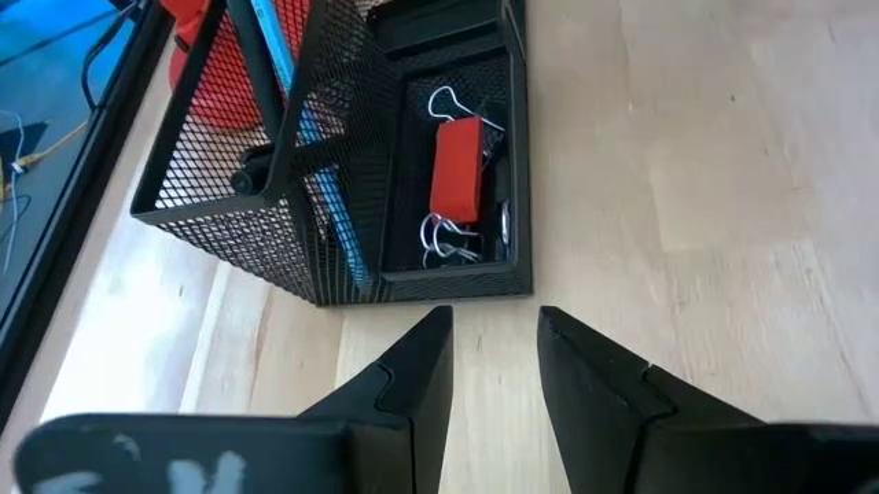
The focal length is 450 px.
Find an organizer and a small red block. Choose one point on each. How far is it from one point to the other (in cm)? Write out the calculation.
Organizer: pixel (322, 258), depth ≈ 17.6 cm
Small red block: pixel (456, 185), depth ≈ 18.1 cm
Difference in the image plane ≈ 6.1 cm
Depth difference = 18.1 - 17.6 = 0.5 cm
Total distance = sqrt(difference in the image plane^2 + depth difference^2) = sqrt(6.1^2 + 0.5^2) = 6.1 cm
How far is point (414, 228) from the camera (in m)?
0.204
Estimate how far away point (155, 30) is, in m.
0.404
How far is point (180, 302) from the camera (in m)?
0.257
